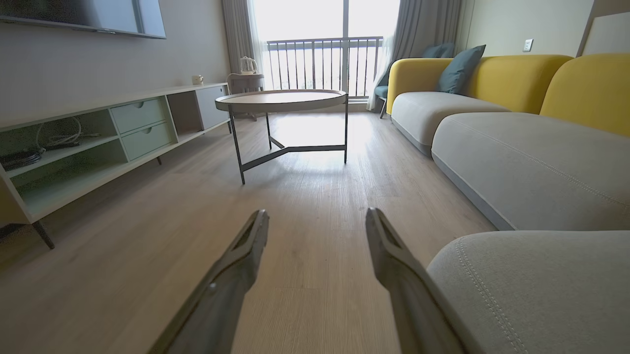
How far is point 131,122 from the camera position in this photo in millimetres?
1325

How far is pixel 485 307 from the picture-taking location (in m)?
0.295

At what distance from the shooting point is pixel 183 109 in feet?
6.191

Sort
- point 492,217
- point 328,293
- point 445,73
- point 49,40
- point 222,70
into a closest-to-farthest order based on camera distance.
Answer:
point 328,293, point 492,217, point 49,40, point 445,73, point 222,70

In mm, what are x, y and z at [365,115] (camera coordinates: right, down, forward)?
(614, -736, 2950)

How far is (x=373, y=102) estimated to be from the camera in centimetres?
317.5

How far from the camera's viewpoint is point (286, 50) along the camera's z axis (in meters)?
3.197

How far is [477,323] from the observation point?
11.48 inches

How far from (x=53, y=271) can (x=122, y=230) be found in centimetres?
26.0

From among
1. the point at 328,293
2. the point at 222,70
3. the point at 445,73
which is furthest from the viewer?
the point at 222,70

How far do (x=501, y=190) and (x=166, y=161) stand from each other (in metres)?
2.062

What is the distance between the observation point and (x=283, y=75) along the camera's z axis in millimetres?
3337

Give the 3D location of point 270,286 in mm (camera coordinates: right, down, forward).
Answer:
(-135, 341, 739)

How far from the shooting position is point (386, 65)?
303.5cm

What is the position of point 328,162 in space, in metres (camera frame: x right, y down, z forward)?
(0.091, -0.085, 1.626)

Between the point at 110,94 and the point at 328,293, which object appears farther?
the point at 110,94

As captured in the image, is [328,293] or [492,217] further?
[492,217]

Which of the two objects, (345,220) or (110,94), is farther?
(110,94)

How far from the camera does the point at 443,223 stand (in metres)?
0.971

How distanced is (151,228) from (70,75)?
3.489 ft

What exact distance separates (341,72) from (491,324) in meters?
3.410

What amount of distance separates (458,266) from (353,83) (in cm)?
332.6

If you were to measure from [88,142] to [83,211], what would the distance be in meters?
0.370
